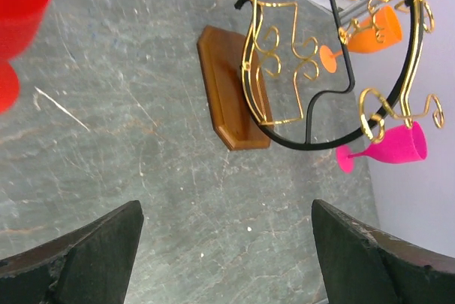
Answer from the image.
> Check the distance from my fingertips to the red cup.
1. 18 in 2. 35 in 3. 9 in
3
